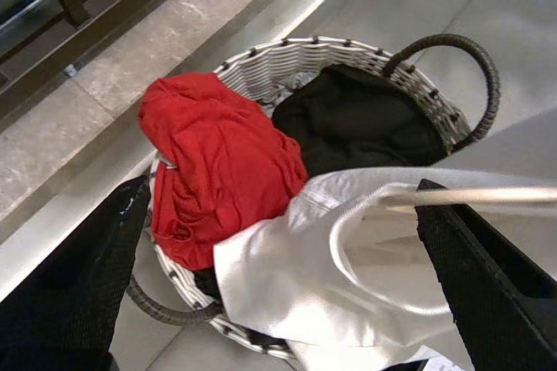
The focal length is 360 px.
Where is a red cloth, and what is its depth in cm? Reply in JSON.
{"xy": [237, 177], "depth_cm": 36.7}
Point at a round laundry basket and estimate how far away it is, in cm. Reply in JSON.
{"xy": [254, 69], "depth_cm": 46.6}
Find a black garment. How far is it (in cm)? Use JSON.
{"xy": [357, 124], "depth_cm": 42.4}
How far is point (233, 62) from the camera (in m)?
0.438
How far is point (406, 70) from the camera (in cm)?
43.6
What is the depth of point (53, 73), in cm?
45.4
